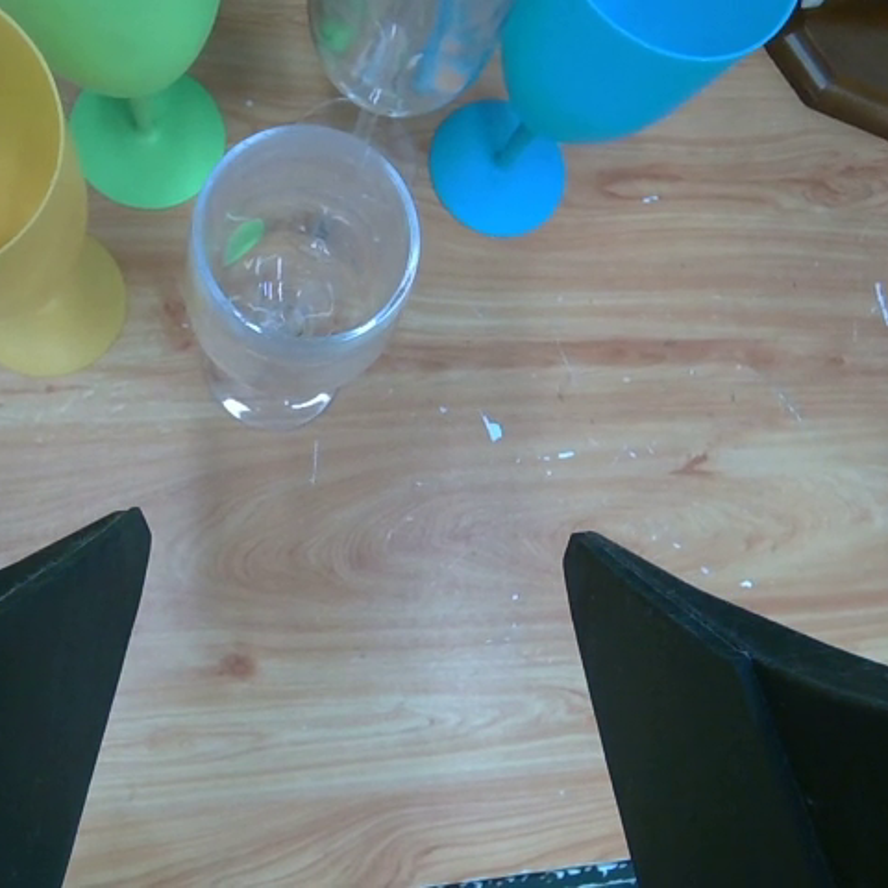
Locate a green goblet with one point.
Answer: [134, 95]
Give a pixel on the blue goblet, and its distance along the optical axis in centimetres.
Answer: [624, 76], 23.4cm
